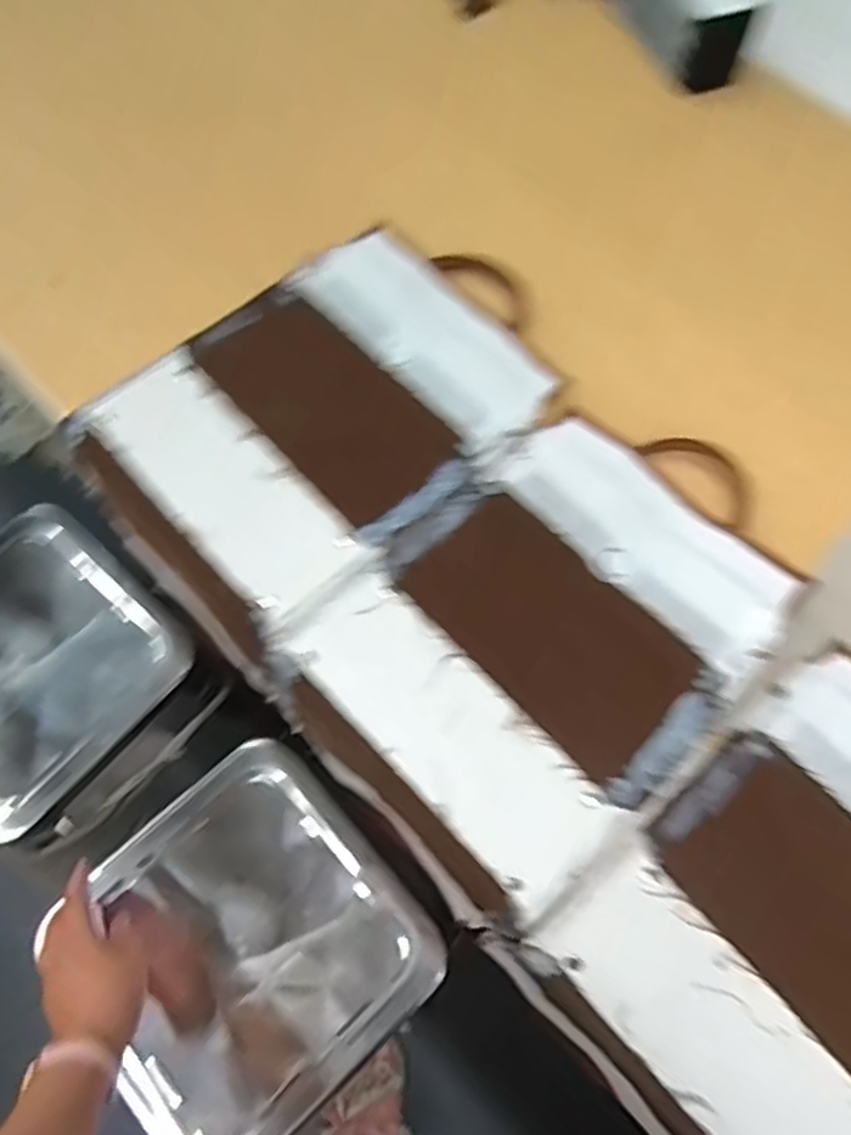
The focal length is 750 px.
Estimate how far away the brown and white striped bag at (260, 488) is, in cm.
59.9
